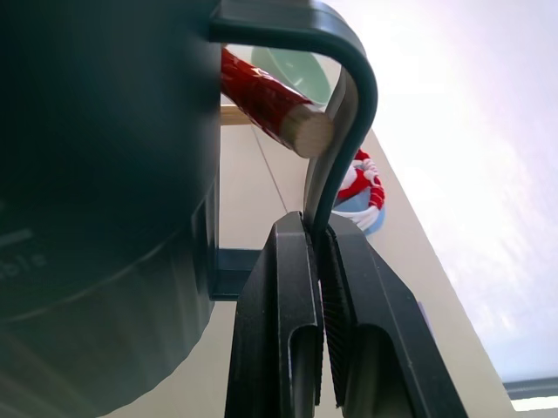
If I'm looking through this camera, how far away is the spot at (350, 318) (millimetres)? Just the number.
60
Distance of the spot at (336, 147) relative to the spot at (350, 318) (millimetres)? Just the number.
32
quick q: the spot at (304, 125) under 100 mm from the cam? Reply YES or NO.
YES
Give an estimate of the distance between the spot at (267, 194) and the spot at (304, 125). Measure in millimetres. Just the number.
327
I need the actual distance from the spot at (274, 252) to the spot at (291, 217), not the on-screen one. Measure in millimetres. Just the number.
18
